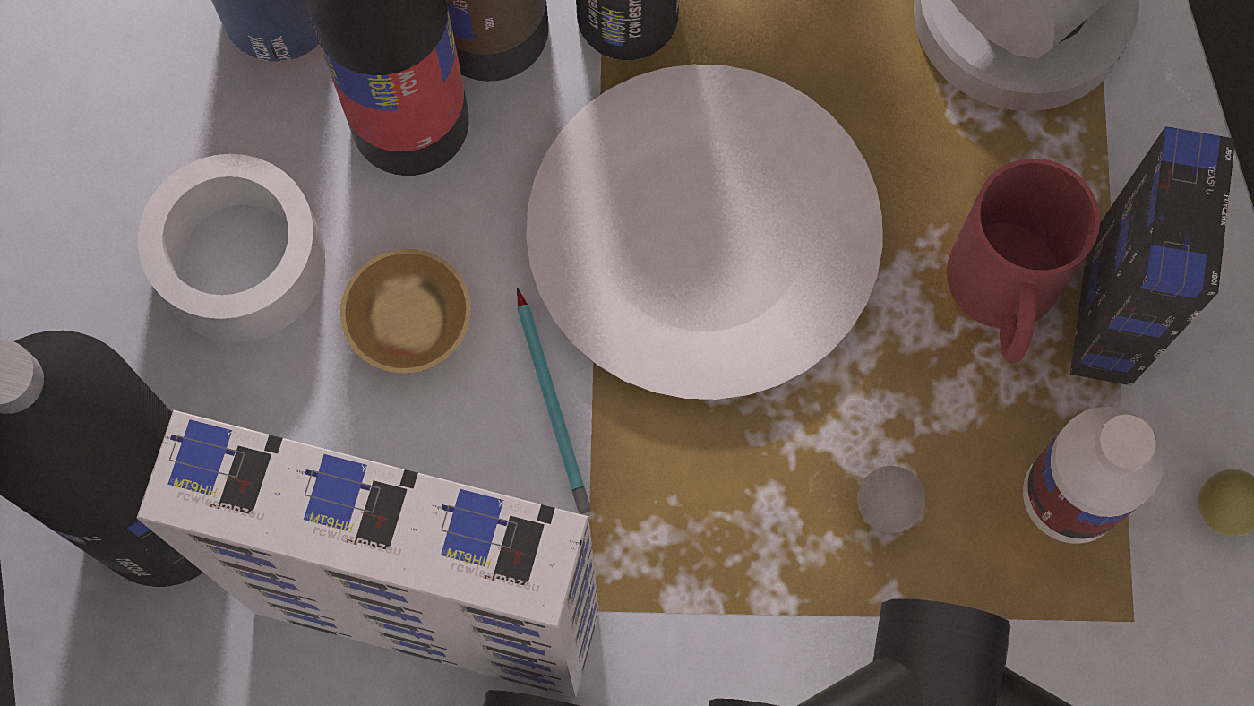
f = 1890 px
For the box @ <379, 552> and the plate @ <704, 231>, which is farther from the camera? the plate
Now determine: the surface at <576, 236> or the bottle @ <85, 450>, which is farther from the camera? the surface at <576, 236>
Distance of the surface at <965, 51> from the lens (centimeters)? roughly 119.0cm
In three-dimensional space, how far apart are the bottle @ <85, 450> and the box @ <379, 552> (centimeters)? roughly 15.6cm
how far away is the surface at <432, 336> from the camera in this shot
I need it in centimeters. roughly 117.0cm
